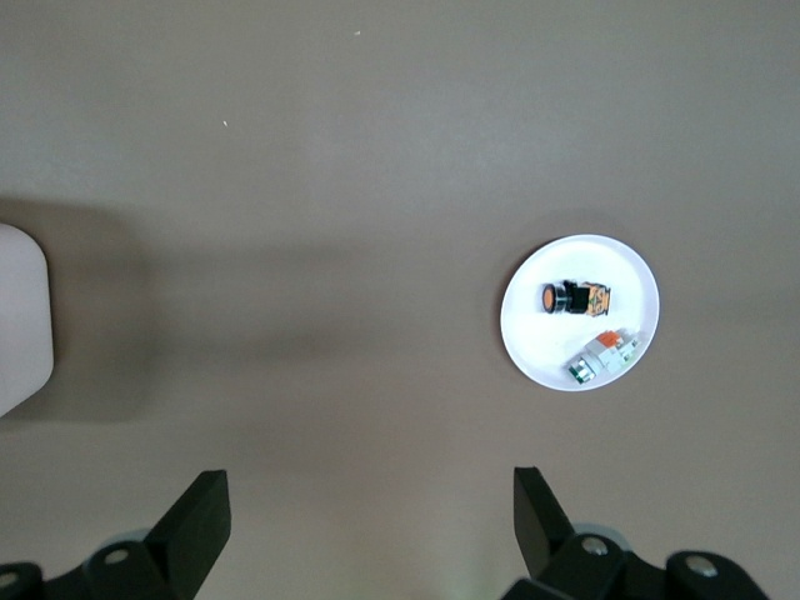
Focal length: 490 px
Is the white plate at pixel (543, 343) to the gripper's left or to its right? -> right
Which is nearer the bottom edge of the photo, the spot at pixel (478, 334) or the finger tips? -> The finger tips
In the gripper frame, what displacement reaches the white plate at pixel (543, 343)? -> Right: 18.1 centimetres, down: 3.7 centimetres and forward: 40.8 centimetres
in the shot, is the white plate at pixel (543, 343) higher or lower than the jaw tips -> Higher
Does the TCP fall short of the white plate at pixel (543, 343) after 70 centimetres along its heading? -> No
